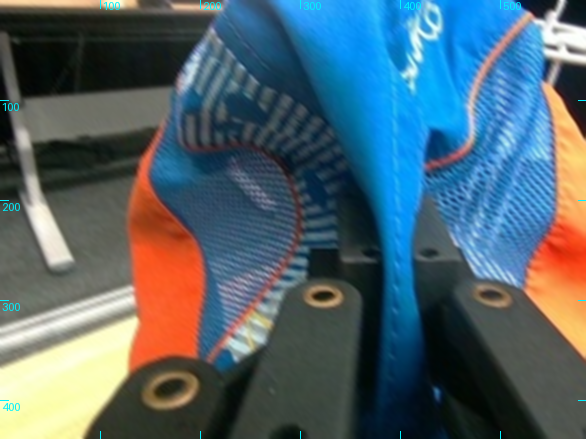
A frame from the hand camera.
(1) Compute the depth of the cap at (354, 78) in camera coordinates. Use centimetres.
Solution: 8.9 cm
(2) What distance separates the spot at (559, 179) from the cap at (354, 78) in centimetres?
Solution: 7.9 cm
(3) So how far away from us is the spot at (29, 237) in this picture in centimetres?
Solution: 158.0 cm
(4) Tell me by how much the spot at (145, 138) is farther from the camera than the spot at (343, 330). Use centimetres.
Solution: 215.0 cm
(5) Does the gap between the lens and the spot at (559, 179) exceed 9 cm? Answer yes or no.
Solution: yes
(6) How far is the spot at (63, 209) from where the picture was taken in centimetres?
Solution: 172.3 cm
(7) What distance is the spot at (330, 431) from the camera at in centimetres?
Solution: 5.1 cm
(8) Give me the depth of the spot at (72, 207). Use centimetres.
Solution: 173.8 cm
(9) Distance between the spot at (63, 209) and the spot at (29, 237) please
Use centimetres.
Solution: 17.5 cm
